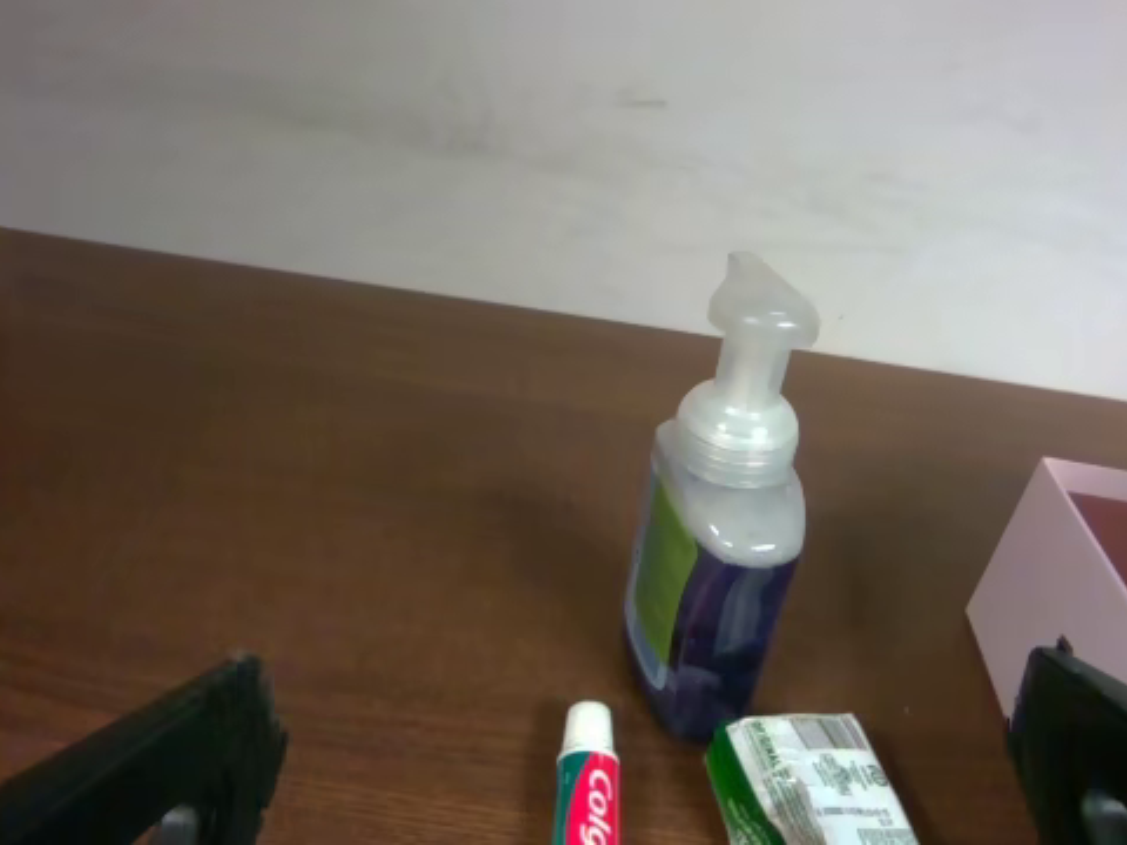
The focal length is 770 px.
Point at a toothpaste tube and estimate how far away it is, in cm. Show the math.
Pixel: (585, 761)
Edge pixels: (557, 773), (618, 773)
Size in the image = 618 − 557 = 61 px
Actual size ≈ 2.0 cm
Distance = focal length × actual size / size in the image = 770 × 2.0 / 61 = 25.2 cm
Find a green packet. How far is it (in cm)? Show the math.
Pixel: (804, 789)
Edge pixels: (712, 779), (886, 779)
Size in the image = 886 − 712 = 174 px
Actual size ≈ 5.7 cm
Distance = focal length × actual size / size in the image = 770 × 5.7 / 174 = 25.2 cm
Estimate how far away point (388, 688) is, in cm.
29.0
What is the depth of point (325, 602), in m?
0.323
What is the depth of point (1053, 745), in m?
0.086
